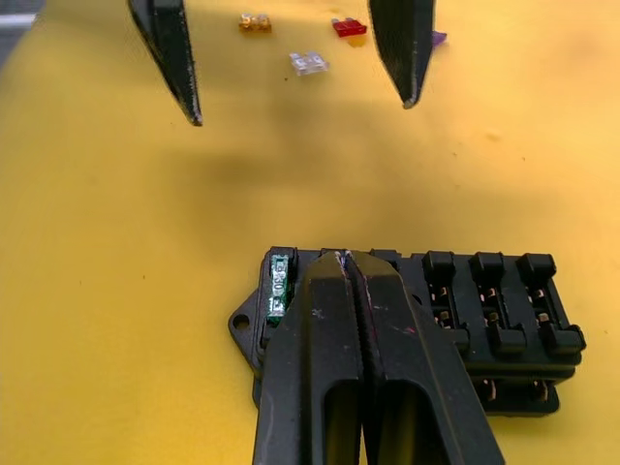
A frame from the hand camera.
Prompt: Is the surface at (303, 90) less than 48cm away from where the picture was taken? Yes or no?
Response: Yes

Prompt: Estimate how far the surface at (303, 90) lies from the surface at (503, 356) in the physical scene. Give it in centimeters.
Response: 16.1cm

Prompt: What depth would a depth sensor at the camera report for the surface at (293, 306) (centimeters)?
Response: 7.2cm

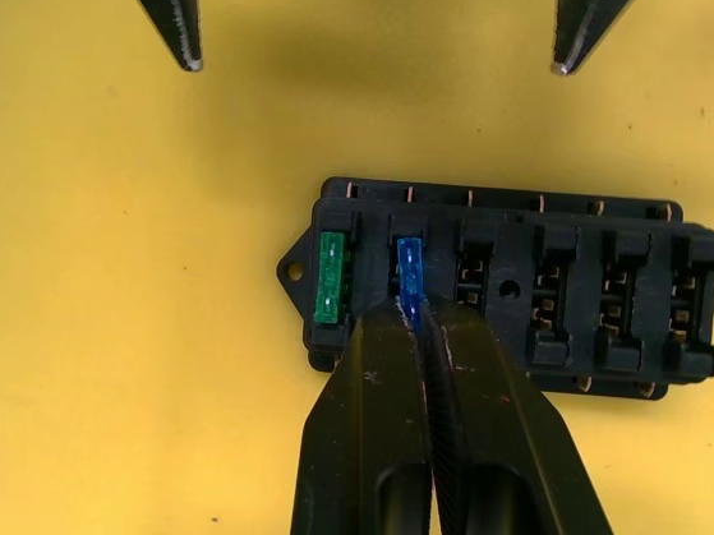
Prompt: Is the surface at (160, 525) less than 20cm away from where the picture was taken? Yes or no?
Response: Yes

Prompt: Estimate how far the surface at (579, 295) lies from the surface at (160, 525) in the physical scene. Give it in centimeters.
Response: 12.5cm

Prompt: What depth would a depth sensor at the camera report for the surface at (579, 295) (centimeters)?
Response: 10.8cm

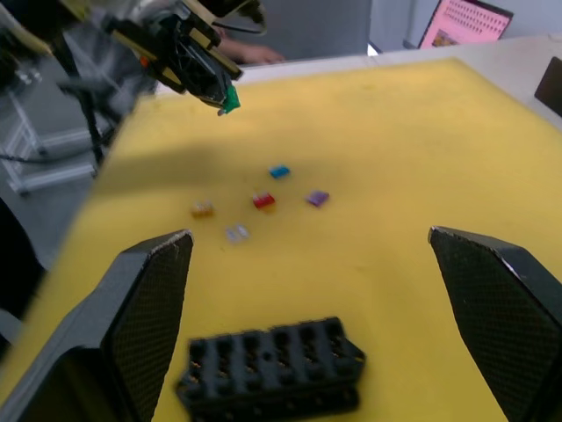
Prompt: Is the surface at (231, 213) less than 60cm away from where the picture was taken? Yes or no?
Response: Yes

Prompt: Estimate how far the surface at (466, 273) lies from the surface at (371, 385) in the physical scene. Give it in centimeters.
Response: 14.0cm

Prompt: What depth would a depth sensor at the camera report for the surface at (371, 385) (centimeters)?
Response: 19.6cm

